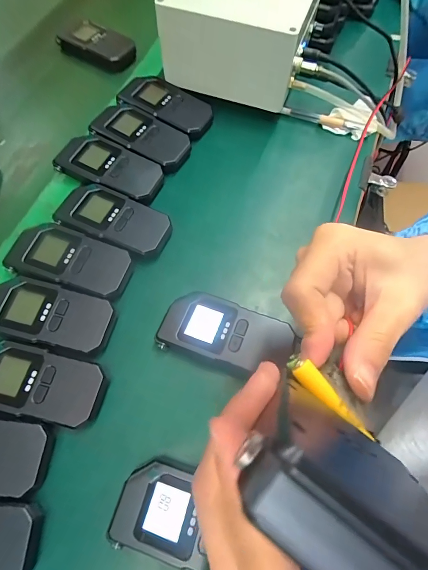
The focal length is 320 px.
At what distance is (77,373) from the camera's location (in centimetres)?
27.9

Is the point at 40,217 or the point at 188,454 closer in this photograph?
the point at 188,454

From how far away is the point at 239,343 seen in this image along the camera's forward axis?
0.28 m

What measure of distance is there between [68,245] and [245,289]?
7.29 inches

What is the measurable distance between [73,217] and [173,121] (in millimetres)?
173

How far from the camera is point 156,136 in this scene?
38.5cm

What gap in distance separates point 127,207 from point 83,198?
0.160 ft

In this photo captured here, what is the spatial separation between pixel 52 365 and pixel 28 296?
7.2cm

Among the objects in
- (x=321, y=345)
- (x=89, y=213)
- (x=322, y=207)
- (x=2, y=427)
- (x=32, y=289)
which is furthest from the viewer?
(x=322, y=207)

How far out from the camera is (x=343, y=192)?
38.5 cm

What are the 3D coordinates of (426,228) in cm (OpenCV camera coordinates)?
(16.0, -4.3, 24.4)

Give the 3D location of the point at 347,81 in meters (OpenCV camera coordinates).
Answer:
(0.163, -0.248, 0.394)

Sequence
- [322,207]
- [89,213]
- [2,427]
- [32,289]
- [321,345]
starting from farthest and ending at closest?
[322,207]
[89,213]
[32,289]
[2,427]
[321,345]

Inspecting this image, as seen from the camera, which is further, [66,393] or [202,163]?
[202,163]

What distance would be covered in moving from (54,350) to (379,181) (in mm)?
406

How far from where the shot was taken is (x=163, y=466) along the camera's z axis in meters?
0.25

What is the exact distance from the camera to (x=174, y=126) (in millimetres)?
394

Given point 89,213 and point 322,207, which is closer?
point 89,213

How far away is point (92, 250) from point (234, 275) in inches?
5.75

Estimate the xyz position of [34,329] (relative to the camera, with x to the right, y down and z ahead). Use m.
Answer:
(-0.162, 0.041, 0.292)

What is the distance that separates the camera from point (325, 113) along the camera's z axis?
0.42 meters

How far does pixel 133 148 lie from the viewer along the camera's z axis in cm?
37.9

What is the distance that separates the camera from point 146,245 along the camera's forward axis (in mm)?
330
